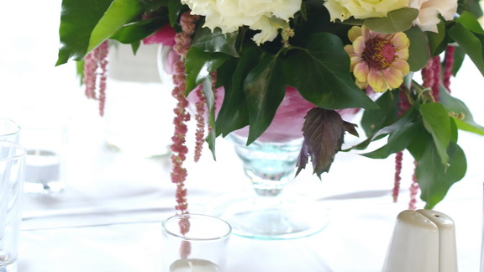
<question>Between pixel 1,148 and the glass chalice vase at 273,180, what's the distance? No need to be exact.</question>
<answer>21 centimetres</answer>
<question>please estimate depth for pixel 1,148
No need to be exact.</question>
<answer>109 centimetres</answer>
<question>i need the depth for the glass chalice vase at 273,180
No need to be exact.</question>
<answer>118 centimetres</answer>
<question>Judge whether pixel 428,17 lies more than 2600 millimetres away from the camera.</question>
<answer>Nope</answer>
